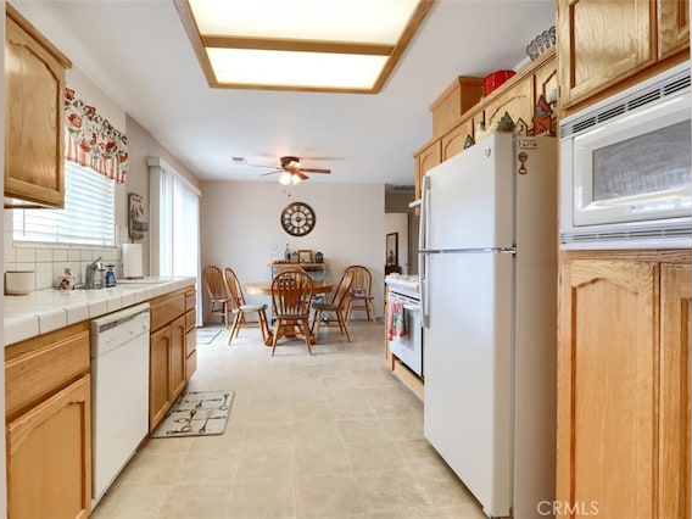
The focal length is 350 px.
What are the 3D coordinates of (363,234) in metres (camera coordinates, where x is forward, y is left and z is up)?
(5.98, -0.29, 0.42)

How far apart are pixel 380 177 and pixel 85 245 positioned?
162 inches

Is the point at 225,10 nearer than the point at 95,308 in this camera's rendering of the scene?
No

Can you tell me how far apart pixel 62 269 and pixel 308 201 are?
4.03 meters

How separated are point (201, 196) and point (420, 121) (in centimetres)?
376

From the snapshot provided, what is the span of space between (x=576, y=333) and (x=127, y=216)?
329 centimetres

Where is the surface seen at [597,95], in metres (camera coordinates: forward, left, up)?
(1.00, -0.70, 0.46)

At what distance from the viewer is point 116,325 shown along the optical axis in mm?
1496

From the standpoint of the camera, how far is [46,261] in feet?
6.35

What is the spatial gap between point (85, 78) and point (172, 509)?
260 centimetres

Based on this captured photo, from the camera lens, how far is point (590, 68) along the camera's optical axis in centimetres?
102

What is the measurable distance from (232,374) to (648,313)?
306 centimetres

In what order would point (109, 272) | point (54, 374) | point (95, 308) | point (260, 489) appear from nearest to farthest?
1. point (54, 374)
2. point (95, 308)
3. point (260, 489)
4. point (109, 272)

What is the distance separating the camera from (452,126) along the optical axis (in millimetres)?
2366

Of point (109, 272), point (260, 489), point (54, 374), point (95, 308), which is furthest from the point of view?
point (109, 272)

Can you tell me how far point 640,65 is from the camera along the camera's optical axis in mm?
871

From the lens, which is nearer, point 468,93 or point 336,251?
point 468,93

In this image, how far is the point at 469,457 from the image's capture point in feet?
4.98

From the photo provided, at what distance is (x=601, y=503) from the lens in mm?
990

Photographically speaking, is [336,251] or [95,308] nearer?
[95,308]

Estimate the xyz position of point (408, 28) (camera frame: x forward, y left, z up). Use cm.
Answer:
(181, -32, 118)

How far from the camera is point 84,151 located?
7.08 ft

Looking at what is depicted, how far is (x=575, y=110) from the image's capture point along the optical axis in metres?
1.08
